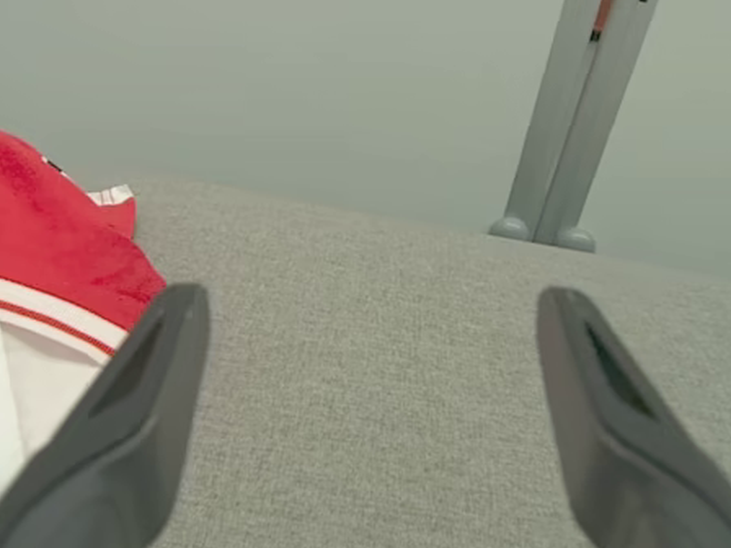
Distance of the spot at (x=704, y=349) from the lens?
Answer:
Approx. 15.4 inches.
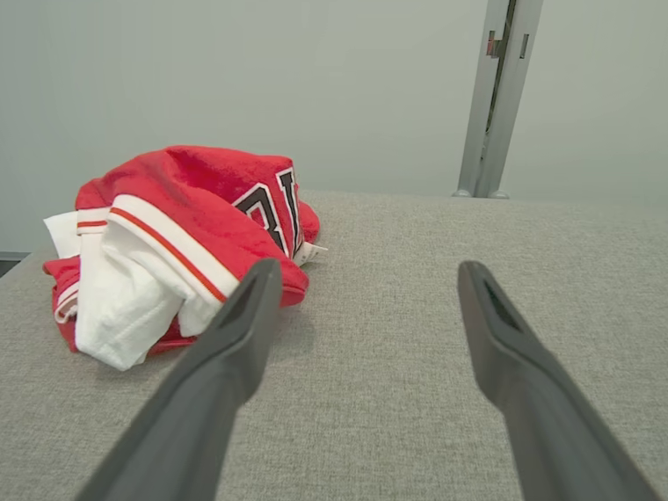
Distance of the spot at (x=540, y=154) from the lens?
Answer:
Approx. 27.9 inches.
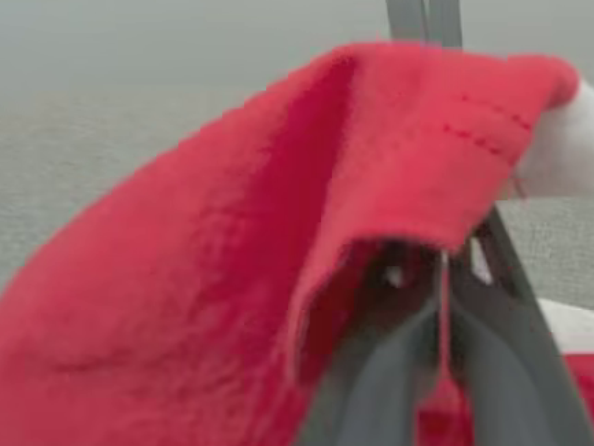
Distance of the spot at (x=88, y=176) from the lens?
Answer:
Approx. 14.5 inches.
